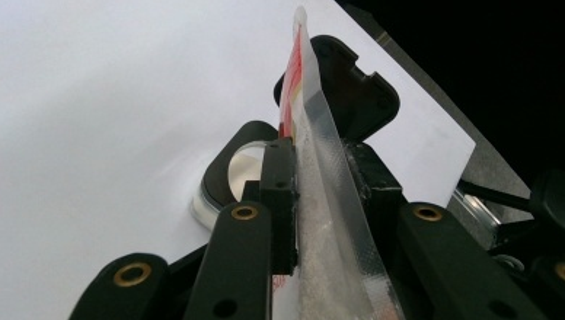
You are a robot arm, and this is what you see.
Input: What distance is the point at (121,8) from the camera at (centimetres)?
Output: ~31.5 cm
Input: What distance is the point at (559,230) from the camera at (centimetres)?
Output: ~33.3 cm
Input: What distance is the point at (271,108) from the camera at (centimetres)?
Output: ~34.5 cm
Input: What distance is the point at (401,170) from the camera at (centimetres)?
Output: ~38.5 cm
